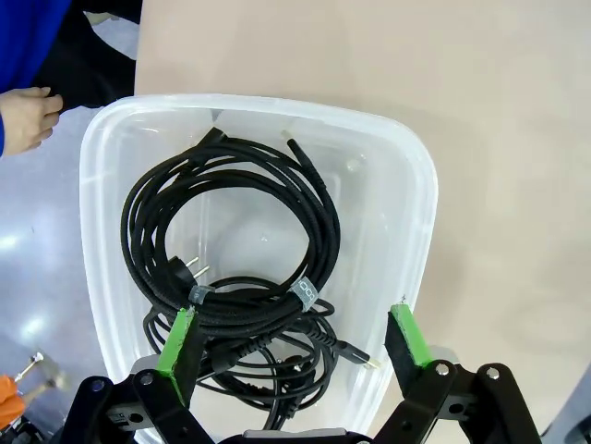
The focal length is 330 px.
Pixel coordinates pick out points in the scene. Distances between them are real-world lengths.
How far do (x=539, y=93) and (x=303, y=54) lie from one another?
0.718 ft

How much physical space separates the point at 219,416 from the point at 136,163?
0.343 m

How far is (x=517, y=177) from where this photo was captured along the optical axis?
0.848 feet

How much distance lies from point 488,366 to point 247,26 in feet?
0.926

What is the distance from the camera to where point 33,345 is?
174.7 centimetres

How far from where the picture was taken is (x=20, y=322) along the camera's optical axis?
1.693 m

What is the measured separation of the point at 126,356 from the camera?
24.2cm

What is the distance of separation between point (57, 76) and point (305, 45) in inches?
15.79

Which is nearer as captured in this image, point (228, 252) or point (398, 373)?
point (398, 373)

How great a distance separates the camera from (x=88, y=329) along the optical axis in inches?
61.68

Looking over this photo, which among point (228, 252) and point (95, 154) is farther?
point (228, 252)

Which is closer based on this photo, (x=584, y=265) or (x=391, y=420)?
(x=391, y=420)

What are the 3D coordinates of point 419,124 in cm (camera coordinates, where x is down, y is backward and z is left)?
(-8.6, -25.6, -10.3)

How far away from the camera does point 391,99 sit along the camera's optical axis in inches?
9.93

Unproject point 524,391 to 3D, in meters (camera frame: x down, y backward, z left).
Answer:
(0.223, -0.339, -0.313)

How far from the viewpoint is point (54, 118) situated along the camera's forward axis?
0.374m

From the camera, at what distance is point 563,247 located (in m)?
0.273
